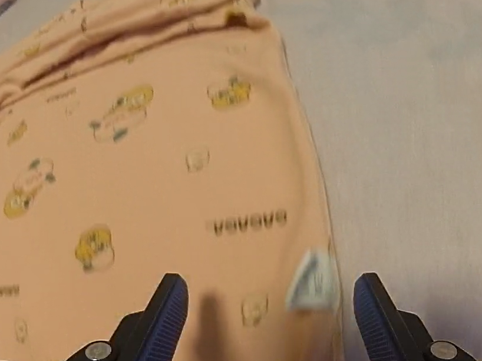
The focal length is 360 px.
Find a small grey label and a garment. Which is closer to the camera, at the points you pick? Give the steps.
Small grey label: at (312, 281), depth: about 12.6 cm
Garment: at (111, 161), depth: about 19.1 cm
Compare the depths: 12.6 < 19.1
Closer: small grey label
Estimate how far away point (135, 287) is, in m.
0.143
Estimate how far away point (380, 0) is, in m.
0.222
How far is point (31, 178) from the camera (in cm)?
20.4
